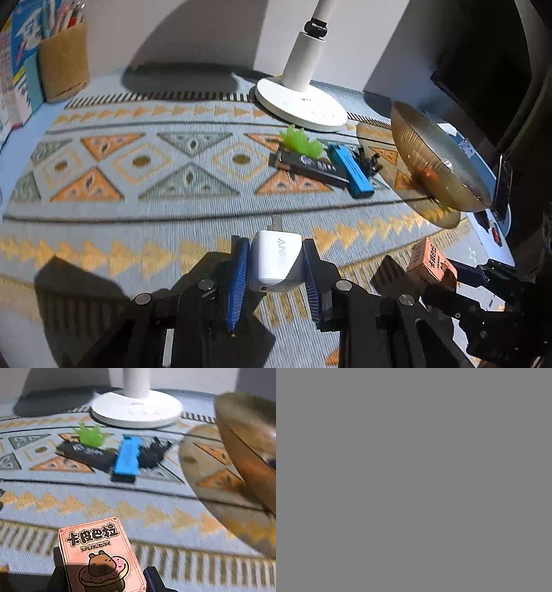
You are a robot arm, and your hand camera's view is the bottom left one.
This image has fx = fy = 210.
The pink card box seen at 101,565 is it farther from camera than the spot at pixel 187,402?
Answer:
No
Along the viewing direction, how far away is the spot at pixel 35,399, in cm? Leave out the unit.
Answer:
43.0
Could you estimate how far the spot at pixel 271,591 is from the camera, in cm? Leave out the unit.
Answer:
13.1
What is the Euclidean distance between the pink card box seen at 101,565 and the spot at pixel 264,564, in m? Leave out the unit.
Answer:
0.148
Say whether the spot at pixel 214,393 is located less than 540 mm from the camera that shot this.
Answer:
Yes
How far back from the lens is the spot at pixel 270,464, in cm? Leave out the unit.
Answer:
18.1
